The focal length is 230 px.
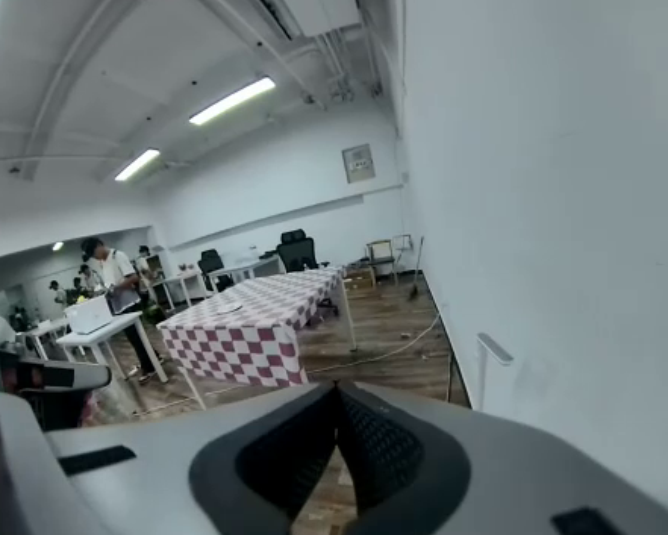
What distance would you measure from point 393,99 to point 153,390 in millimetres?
4198

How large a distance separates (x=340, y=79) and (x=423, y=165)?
82.36 inches

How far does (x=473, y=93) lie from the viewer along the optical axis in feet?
1.669

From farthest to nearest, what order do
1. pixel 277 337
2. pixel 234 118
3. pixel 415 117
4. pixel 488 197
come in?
pixel 234 118 > pixel 415 117 > pixel 277 337 > pixel 488 197

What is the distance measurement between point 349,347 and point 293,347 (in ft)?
3.733

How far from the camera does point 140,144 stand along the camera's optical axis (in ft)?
9.653

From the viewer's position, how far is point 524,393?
1.468ft

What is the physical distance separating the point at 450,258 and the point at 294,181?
9.894 feet

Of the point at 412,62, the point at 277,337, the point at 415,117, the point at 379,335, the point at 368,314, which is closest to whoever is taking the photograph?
the point at 277,337

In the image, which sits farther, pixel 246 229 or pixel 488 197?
pixel 246 229

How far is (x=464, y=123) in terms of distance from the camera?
0.651 metres

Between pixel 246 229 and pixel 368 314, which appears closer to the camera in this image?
pixel 368 314

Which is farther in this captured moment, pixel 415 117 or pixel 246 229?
pixel 246 229

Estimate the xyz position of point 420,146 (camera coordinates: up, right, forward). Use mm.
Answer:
(956, 673, 1611)

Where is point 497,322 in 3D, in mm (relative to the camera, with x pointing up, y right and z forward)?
(-183, 550, 659)

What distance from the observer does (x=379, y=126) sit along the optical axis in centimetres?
315.5

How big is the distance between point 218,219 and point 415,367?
163.33 inches

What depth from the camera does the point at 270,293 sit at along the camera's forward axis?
1.434 meters

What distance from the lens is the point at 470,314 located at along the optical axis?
3.281 feet

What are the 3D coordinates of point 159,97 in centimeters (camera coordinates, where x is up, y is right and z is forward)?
(225.5, -232.0, 220.8)

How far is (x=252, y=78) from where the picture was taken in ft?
7.846

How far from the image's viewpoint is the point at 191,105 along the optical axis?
101.24 inches

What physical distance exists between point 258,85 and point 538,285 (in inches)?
116.18
